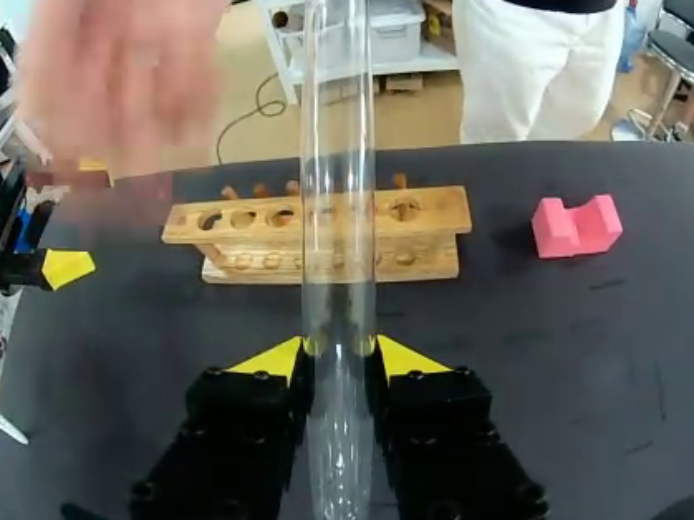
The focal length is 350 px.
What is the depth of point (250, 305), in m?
0.31
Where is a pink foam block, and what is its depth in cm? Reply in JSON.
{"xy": [587, 229], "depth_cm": 27.1}
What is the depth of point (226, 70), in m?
2.05
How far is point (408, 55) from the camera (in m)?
1.46
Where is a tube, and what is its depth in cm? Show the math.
Location: (335, 93)
Endpoints: (303, 241), (373, 241)
Apparent span = 373 - 303 = 70 px
Actual span ~ 2.0 cm
Depth = focal length * actual span / apparent span = 350 * 2.0 / 70 = 10.0 cm
